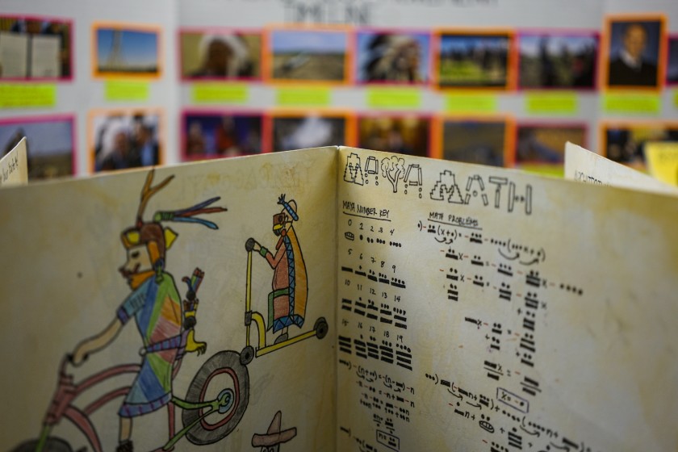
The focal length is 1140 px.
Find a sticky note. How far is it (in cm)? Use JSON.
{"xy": [219, 93], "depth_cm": 209.0}
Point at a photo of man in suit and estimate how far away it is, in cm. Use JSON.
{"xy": [634, 55], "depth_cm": 206.0}
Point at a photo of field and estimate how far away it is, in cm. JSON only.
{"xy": [309, 55], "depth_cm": 208.3}
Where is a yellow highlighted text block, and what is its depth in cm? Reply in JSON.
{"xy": [632, 102], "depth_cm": 207.2}
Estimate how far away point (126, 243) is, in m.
1.240
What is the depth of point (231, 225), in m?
1.309
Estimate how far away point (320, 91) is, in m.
2.094
